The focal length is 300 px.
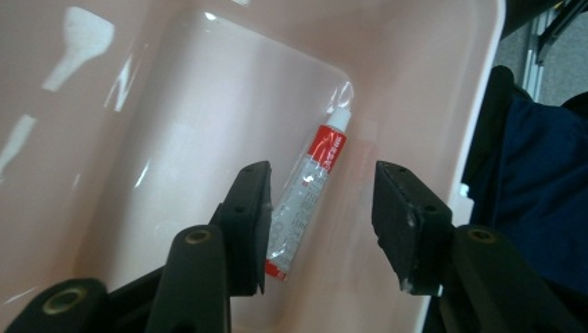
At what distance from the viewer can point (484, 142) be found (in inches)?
12.42

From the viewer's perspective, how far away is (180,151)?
0.204m

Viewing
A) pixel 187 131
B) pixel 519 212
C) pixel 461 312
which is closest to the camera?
pixel 461 312

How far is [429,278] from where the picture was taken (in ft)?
0.236

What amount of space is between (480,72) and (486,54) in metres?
0.013

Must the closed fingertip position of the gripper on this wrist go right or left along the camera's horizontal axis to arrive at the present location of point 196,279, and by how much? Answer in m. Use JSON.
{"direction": "left", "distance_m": 0.028}

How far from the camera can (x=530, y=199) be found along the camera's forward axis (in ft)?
0.974

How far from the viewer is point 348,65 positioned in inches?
8.99

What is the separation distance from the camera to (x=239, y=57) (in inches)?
8.47

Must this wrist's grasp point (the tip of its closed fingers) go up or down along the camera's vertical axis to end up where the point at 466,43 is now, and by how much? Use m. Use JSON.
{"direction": "up", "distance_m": 0.050}

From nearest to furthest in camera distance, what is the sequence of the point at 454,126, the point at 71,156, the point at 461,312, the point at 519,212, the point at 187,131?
the point at 461,312 < the point at 454,126 < the point at 71,156 < the point at 187,131 < the point at 519,212

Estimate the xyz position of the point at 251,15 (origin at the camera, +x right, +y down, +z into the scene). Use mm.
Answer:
(-30, -105, 209)

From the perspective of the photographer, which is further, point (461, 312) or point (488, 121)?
point (488, 121)

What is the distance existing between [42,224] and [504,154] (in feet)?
1.280

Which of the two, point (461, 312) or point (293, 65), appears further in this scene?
point (293, 65)

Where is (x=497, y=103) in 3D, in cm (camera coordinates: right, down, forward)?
(21.8, -6.8, 32.1)

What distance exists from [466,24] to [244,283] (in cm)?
11.4

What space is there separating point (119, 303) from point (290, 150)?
0.560ft

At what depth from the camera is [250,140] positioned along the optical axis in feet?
0.710

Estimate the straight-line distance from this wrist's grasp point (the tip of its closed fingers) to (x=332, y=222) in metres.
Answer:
0.112

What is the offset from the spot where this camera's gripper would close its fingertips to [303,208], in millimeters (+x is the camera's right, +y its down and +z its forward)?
(-3, 22, 98)

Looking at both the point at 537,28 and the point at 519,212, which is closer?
the point at 519,212

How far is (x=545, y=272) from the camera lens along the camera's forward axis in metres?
0.286

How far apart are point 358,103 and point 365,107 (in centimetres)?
1.4

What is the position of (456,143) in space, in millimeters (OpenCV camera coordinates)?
(50, -7, 93)

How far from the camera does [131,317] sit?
2.45 inches

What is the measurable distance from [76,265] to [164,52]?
148 mm
